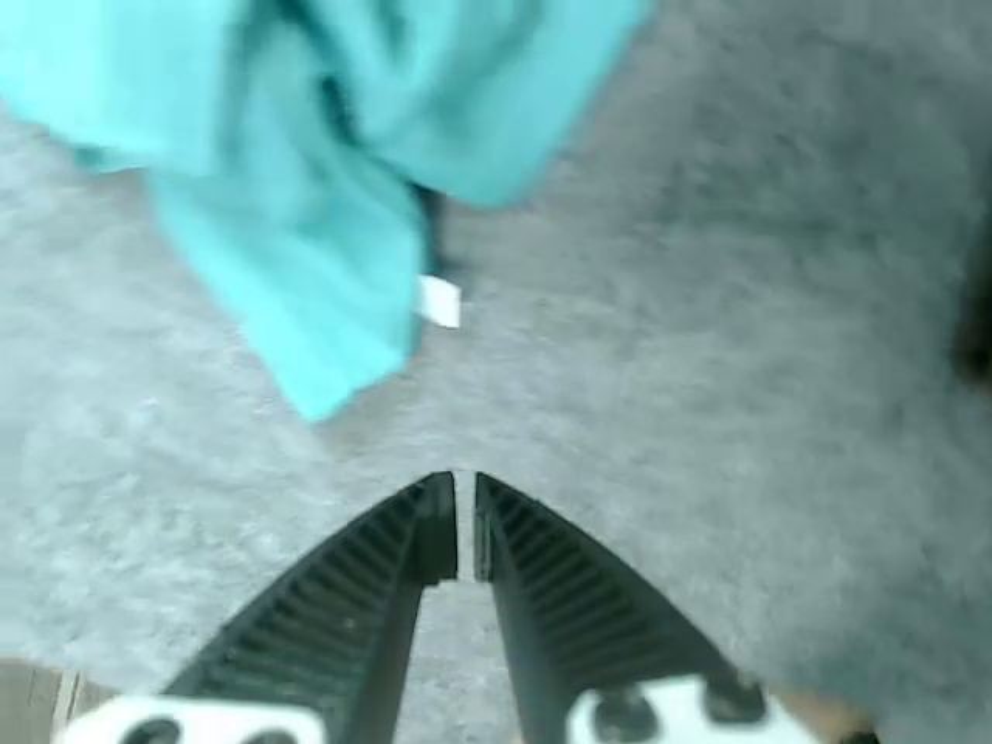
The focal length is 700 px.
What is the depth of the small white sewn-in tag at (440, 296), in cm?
20.9
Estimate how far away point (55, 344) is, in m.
0.24
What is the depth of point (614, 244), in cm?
21.8
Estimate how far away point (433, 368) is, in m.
0.23
